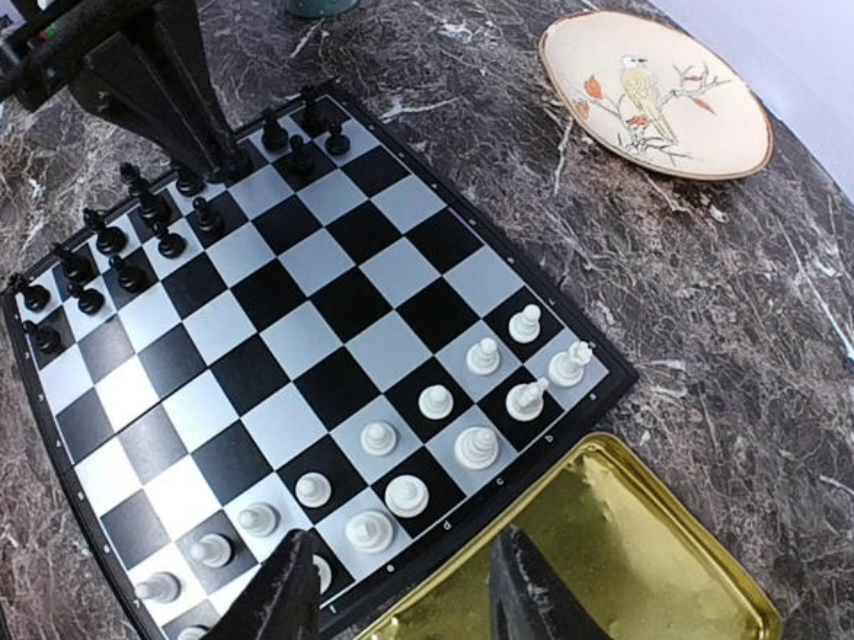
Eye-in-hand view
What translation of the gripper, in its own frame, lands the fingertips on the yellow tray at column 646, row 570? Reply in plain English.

Approximately 122 millimetres to the right, 124 millimetres down and 65 millimetres forward.

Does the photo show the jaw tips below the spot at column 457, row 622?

No.

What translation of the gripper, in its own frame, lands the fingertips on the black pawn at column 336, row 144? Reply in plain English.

Approximately 42 millimetres to the left, 45 millimetres up and 247 millimetres forward.

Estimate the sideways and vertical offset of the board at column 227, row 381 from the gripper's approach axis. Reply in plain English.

To center the board at column 227, row 381 on the tool axis, the gripper moves 88 millimetres to the left and 52 millimetres down.

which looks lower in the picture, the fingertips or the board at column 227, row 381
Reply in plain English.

The fingertips are lower in the picture.

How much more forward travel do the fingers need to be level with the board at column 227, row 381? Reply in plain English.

Roughly 133 millimetres ahead of the tips.

